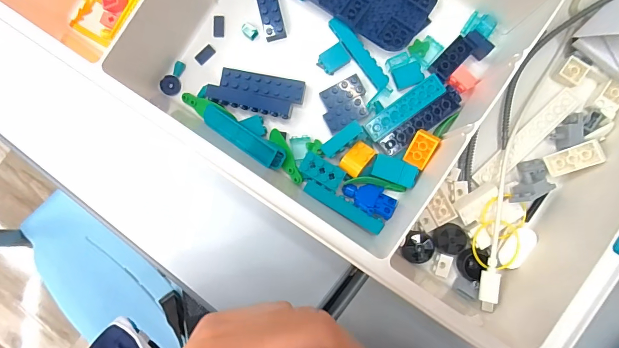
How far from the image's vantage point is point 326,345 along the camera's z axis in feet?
0.479

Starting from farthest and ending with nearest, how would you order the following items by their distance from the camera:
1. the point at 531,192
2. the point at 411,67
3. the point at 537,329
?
the point at 411,67 → the point at 531,192 → the point at 537,329

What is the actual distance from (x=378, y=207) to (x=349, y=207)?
21mm

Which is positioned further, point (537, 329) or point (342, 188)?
point (342, 188)

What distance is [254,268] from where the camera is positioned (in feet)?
0.936

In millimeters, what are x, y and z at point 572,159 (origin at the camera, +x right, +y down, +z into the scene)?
(181, -10, 254)

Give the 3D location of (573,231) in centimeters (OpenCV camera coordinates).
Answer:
(17.6, 3.9, 24.5)

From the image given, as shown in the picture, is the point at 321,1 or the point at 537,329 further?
the point at 321,1

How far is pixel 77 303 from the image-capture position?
1.896 feet

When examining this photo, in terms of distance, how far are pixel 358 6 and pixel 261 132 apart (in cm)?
11.7

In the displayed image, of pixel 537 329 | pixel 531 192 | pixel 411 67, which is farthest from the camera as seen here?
pixel 411 67

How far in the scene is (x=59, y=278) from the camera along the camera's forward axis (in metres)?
0.578

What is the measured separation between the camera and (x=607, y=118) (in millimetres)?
257

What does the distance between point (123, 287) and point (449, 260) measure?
50.6cm

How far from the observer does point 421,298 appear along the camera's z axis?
0.681 ft

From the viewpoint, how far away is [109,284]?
57.3 centimetres

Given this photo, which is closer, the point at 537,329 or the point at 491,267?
the point at 537,329

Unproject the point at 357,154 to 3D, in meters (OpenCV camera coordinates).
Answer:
(0.034, -0.014, 0.265)

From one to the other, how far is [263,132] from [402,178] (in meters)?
0.107

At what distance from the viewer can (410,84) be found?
27.2 centimetres

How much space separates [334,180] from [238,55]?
0.125 m

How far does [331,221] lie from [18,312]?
1065 mm

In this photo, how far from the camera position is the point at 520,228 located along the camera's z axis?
26.5cm
